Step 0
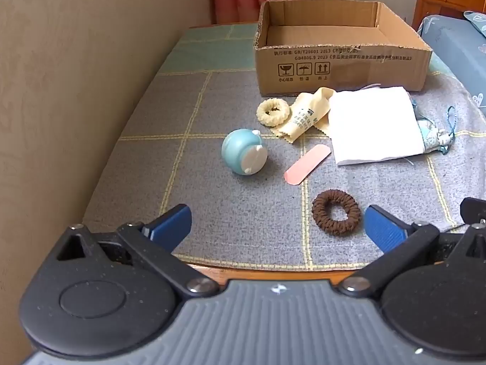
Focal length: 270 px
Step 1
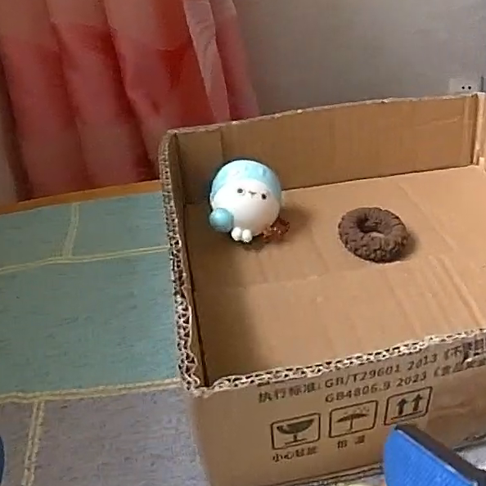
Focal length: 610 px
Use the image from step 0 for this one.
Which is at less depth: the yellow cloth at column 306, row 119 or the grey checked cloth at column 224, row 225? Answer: The grey checked cloth.
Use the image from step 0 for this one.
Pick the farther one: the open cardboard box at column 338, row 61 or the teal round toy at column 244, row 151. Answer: The open cardboard box.
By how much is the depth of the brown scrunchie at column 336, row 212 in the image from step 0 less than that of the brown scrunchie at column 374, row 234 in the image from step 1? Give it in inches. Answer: 5.5 in.
